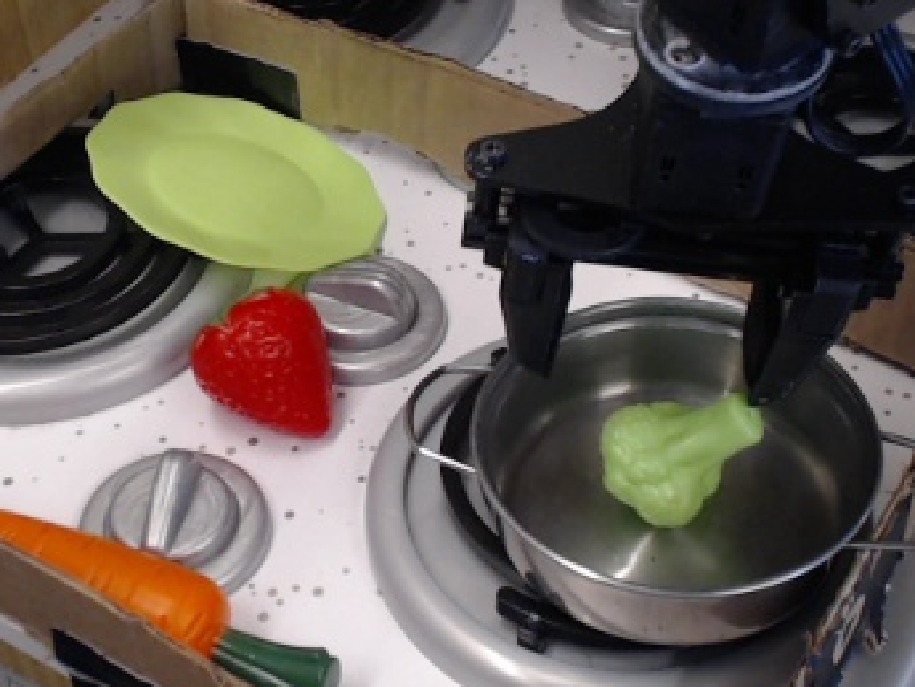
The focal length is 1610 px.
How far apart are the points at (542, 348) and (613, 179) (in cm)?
5.5
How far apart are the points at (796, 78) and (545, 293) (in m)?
0.085
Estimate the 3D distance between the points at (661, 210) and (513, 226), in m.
0.035
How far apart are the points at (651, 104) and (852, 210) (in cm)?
5.5
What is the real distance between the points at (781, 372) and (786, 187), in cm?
5.2
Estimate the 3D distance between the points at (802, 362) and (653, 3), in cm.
10.4
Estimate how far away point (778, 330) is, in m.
0.377
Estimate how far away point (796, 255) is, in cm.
37.1
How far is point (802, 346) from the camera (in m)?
0.379
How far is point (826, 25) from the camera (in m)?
0.299
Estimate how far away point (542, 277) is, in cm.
37.3
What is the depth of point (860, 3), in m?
0.298
